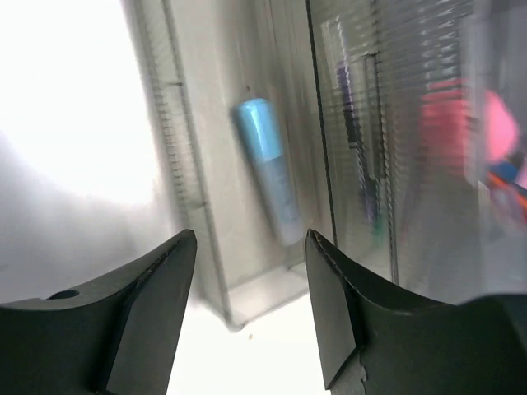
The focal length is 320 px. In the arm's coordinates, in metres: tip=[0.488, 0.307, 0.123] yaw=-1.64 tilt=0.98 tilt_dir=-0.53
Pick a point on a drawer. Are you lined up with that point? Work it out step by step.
Drawer: at (177, 147)
Going straight down, the gripper lands at: (176, 218)
Gap right in the image ≈ 0.000 m
Gap up in the image ≈ 0.051 m
Image right, in the arm's axes = (cos(yaw), sin(yaw)) = (cos(-1.64), sin(-1.64)) = (-0.069, -0.998)
Image up, in the arm's axes = (-sin(yaw), cos(yaw)) = (0.998, -0.069)
Move = gap right × image right + gap up × image up = 0.000 × (-0.069, -0.998) + 0.051 × (0.998, -0.069) = (0.051, -0.004) m
Target = tip + move = (0.488, 0.307) + (0.051, -0.004) = (0.539, 0.303) m
Distance to move = √(0.051² + (-0.004)²) = 0.051 m
Lined up (within 0.02 m)? 0.051 ≥ 0.02, so no
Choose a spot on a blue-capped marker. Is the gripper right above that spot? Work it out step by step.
Blue-capped marker: at (268, 169)
Going straight down, the gripper lands at: (176, 218)
Gap right in the image ≈ 0.064 m
Gap up in the image ≈ 0.037 m
Image right, in the arm's axes = (cos(yaw), sin(yaw)) = (cos(-1.64), sin(-1.64)) = (-0.069, -0.998)
Image up, in the arm's axes = (-sin(yaw), cos(yaw)) = (0.998, -0.069)
Move = gap right × image right + gap up × image up = 0.064 × (-0.069, -0.998) + 0.037 × (0.998, -0.069) = (0.033, -0.066) m
Target = tip + move = (0.488, 0.307) + (0.033, -0.066) = (0.521, 0.241) m
Distance to move = √(0.033² + (-0.066)²) = 0.074 m
Lined up (within 0.02 m)? 0.074 ≥ 0.02, so no
